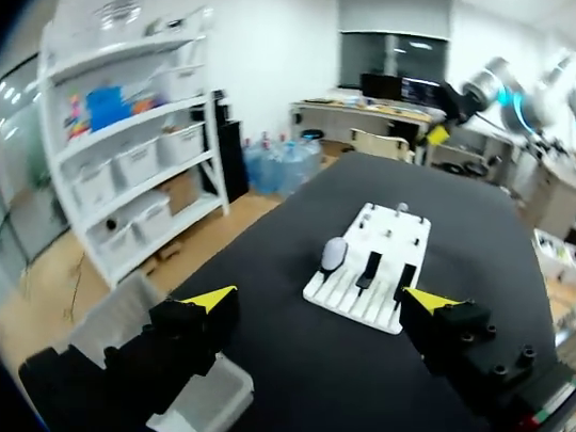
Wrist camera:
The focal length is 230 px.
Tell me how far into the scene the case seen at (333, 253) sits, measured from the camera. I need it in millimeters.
That's 329 mm.
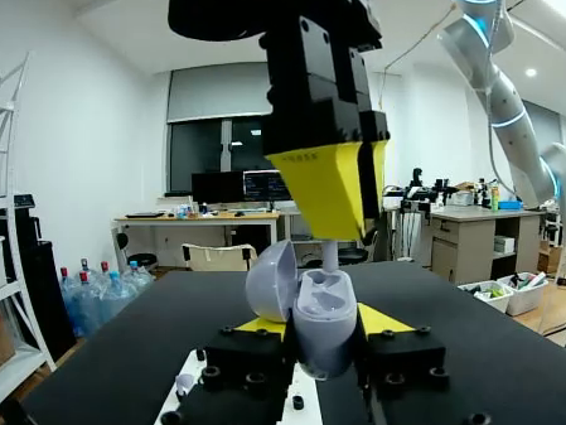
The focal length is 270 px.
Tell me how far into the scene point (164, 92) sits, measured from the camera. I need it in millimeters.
That's 2937 mm.
